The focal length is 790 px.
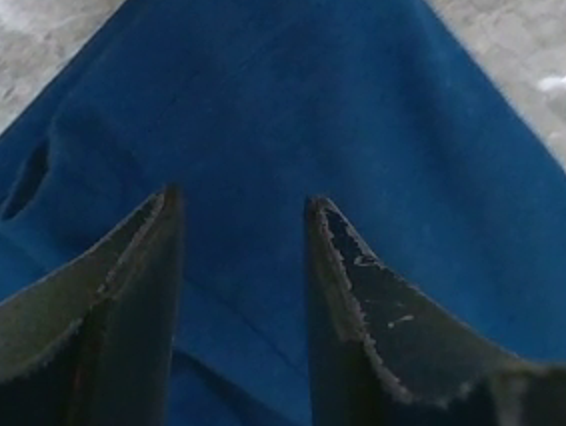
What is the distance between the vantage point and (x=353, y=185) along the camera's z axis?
0.198 meters

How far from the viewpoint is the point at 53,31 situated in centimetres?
16.5

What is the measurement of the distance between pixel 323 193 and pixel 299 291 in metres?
0.028

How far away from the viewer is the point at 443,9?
0.613ft

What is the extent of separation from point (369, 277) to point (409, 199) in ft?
0.343

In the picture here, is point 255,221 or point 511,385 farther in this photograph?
point 255,221

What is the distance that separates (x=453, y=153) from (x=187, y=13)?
0.254 feet

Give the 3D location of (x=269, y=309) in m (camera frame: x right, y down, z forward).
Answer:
(-0.004, 0.024, 0.207)

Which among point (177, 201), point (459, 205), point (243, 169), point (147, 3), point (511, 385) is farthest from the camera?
point (459, 205)

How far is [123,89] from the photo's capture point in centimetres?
17.3

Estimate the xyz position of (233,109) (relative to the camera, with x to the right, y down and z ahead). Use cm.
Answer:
(-1.2, -2.5, 18.3)

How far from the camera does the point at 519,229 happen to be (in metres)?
0.215

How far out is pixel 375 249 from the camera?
20.8cm

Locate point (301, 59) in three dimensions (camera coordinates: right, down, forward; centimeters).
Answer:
(0.4, -3.6, 18.2)

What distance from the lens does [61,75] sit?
169mm

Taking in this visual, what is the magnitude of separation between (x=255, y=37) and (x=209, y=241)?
0.167ft

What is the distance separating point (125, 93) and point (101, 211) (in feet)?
0.093

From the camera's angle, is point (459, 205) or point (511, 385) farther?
point (459, 205)

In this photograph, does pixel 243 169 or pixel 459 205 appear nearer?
pixel 243 169

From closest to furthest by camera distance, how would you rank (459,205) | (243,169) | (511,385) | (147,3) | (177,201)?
(511,385), (177,201), (147,3), (243,169), (459,205)

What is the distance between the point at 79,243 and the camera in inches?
7.13

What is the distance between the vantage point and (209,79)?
0.179 m

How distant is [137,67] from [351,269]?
88 millimetres
